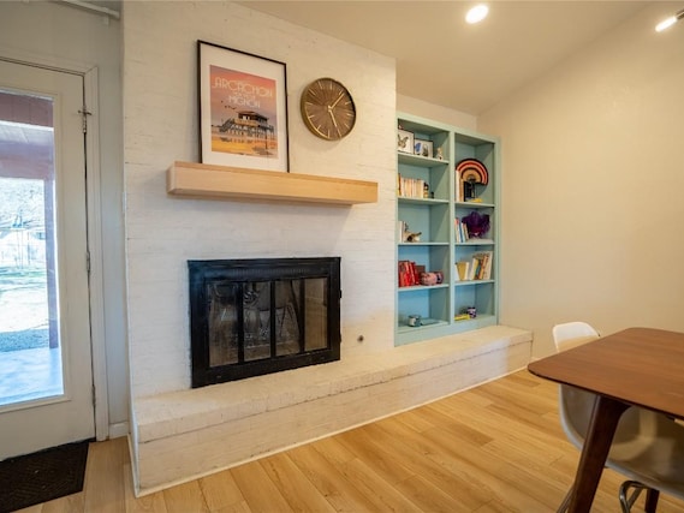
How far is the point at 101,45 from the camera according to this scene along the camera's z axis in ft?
7.27

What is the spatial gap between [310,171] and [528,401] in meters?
2.30

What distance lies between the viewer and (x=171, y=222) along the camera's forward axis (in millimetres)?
2125

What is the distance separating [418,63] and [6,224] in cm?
297

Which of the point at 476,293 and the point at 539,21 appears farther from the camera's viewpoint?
the point at 476,293

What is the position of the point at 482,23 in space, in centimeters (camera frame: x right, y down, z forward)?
(102, -169, 262)

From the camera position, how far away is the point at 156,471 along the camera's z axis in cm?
177

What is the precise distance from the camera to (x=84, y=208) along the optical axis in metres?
2.21

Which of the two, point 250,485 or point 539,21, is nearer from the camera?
point 250,485

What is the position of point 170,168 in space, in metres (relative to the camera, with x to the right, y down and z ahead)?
(-0.91, -0.47, 2.00)

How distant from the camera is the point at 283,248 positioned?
245 cm

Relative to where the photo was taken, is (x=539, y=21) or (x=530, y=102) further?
(x=530, y=102)

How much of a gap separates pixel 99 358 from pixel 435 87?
11.0ft

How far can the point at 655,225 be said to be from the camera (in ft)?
8.67

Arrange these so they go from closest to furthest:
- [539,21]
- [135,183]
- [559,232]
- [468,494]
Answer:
1. [468,494]
2. [135,183]
3. [539,21]
4. [559,232]

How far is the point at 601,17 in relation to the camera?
2686 millimetres

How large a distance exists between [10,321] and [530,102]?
4224 millimetres

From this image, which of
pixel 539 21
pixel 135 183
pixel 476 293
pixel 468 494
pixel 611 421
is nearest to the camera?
pixel 611 421

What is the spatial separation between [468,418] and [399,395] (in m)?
0.47

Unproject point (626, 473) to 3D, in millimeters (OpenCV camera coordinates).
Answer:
(858, 655, 1071)

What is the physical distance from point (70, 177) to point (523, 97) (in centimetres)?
368

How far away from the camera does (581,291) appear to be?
3.08m

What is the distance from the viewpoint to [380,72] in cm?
281
